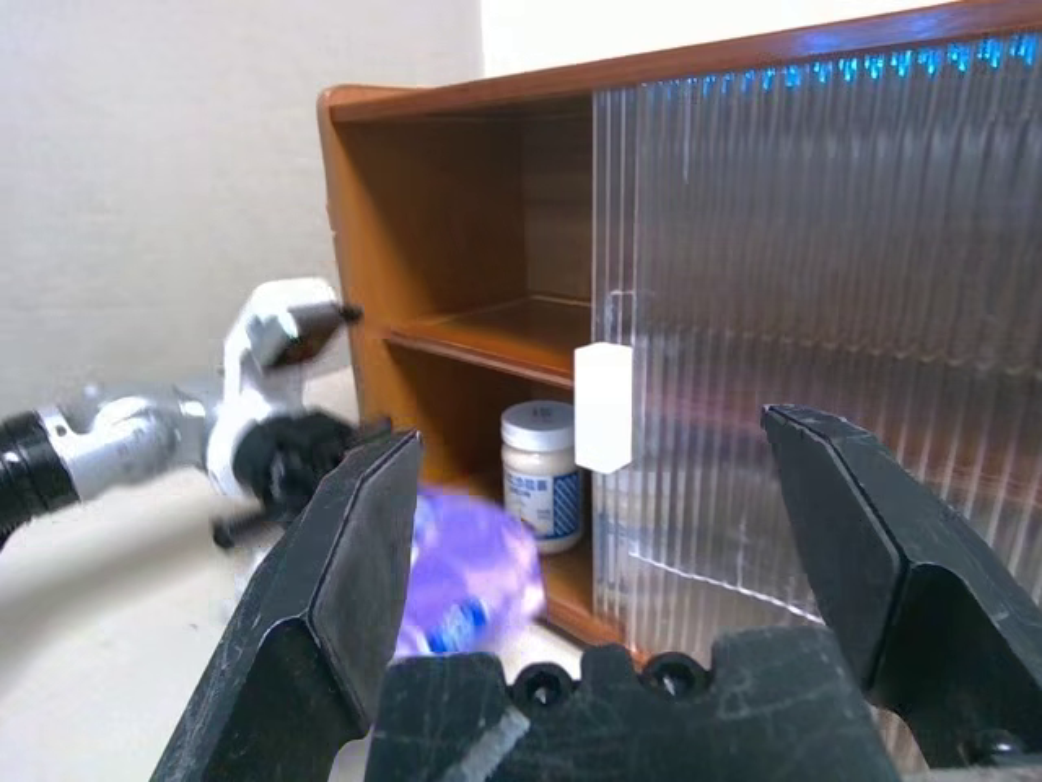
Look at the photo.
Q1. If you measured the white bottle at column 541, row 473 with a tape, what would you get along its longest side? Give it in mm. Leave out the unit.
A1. 98

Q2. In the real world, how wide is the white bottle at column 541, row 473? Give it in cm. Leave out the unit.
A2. 5

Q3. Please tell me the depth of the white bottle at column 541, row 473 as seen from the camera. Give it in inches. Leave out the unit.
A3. 15

